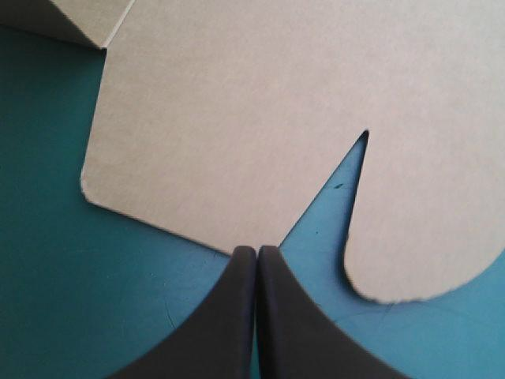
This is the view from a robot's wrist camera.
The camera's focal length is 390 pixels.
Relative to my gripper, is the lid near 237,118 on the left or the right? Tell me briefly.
In the photo, the lid near 237,118 is found to the left of the gripper.
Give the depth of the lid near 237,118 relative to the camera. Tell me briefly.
Looking through the camera, the lid near 237,118 is about 0.247m away.
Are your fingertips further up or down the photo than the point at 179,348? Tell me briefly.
In the photo, the fingertips appear further up.
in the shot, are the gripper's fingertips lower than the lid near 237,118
Yes.
